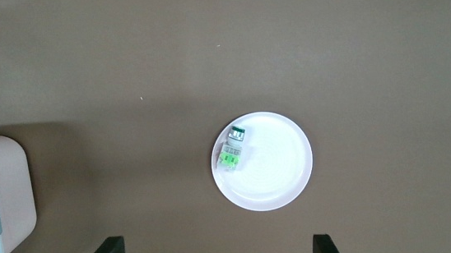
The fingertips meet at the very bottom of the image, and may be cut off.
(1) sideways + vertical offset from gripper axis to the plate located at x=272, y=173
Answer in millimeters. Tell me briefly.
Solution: The gripper should go 76 millimeters right and 82 millimeters down.
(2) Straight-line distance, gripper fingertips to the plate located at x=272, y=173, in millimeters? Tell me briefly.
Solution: 443 millimeters away.
